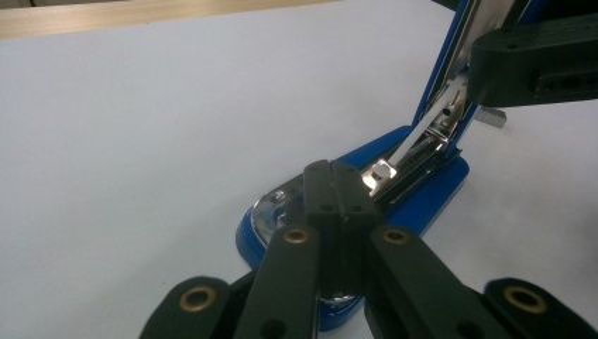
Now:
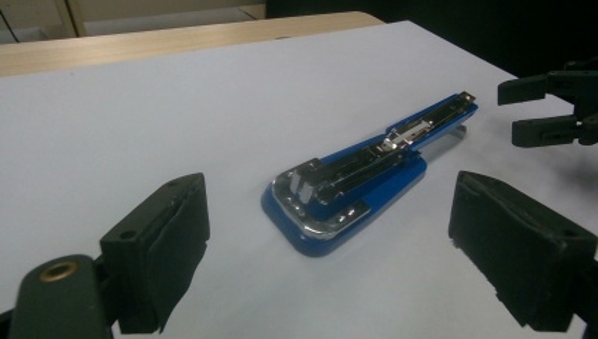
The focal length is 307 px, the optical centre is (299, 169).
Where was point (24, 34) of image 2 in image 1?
out of view
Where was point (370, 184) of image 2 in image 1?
[398, 202]
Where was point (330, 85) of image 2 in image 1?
[330, 64]
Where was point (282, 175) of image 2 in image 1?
[268, 197]
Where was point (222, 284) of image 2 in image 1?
out of view
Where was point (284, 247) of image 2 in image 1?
hidden
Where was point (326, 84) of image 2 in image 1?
[325, 62]
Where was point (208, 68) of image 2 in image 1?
[169, 45]
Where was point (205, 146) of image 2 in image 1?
[157, 152]
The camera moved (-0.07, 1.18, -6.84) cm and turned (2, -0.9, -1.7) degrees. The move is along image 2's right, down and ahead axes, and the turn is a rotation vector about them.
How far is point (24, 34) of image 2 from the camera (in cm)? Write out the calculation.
Match in image 1: out of view, so can't triangulate
Depth ≈ 106.9 cm
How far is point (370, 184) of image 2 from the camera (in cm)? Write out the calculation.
Match in image 1: (398, 202)
Lens distortion: small
Without the rotation = (398, 202) rotated by (-2, 0.9, 1.7) degrees = (403, 216)
Parallax in x = 403 - 370 = 33 px
Pixels from centre = 403 - 299 = 104 px
Depth = (focal length * move right - pixels from centre * move ahead) / parallax = (307 * (-0.07) - 104 * (-6.84)) / 33 = (-21.49 - (-711.36)) / 33 = 689.87 / 33 = 20.9 cm
